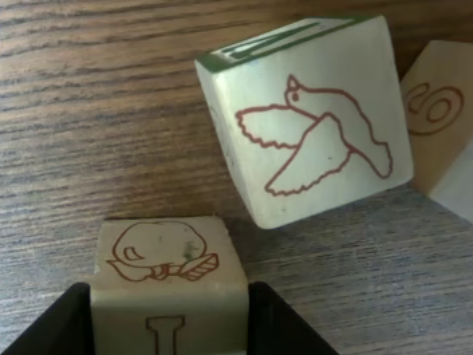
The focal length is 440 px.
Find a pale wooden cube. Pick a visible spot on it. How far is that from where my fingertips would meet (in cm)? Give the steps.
Where the fingertips would meet: at (170, 305), depth ≈ 9.5 cm
Pale wooden cube: at (168, 281), depth ≈ 8.5 cm
Forward = object depth - fingertip depth = 8.5 - 9.5 = -1.0 cm
Right of the fingertips ≈ 0.0 cm
Down from the fingertips ≈ -0.8 cm
Total distance = sqrt(forward^2 + right^2 + down^2) = sqrt((-1.0)^2 + 0.0^2 + (-0.8)^2) = 1.3 cm
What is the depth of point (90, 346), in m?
0.09
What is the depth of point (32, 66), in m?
0.10
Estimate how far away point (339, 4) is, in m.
0.10
